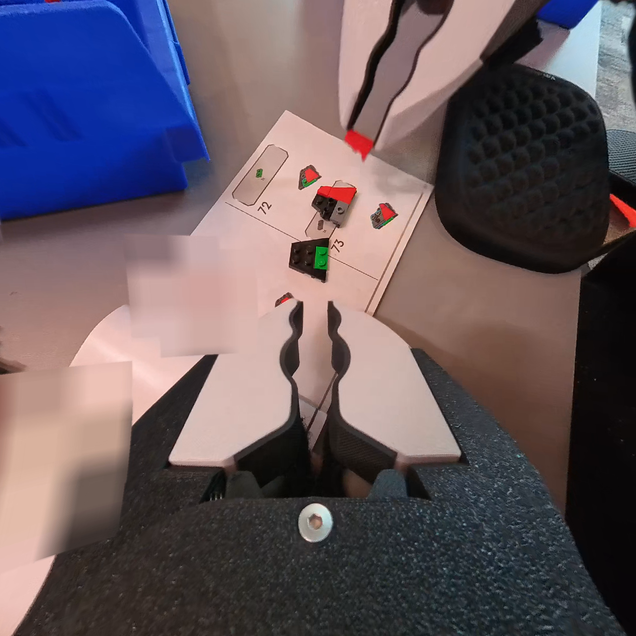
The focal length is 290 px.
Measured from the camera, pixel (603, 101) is 145 centimetres away.
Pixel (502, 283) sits 20 centimetres from the camera.
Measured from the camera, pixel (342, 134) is 22 centimetres away.
